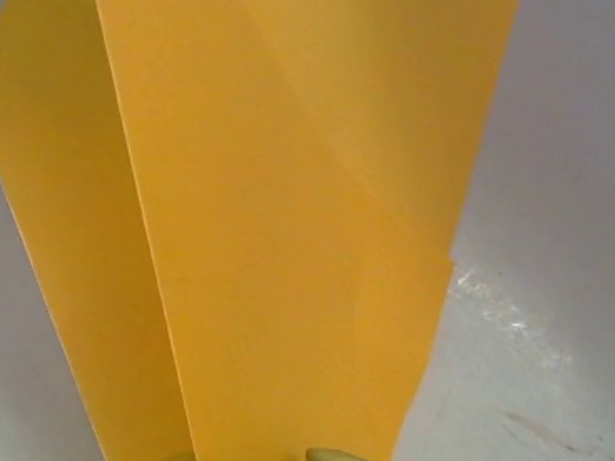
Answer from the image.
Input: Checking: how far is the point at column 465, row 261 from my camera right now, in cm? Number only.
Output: 12.9
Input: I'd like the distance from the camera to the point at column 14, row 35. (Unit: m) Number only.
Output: 0.127
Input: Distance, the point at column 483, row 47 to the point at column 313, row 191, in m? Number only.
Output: 0.060
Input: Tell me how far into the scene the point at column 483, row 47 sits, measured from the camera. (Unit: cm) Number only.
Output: 14.5
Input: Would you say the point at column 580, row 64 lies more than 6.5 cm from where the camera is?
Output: Yes
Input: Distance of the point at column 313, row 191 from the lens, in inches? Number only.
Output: 4.4
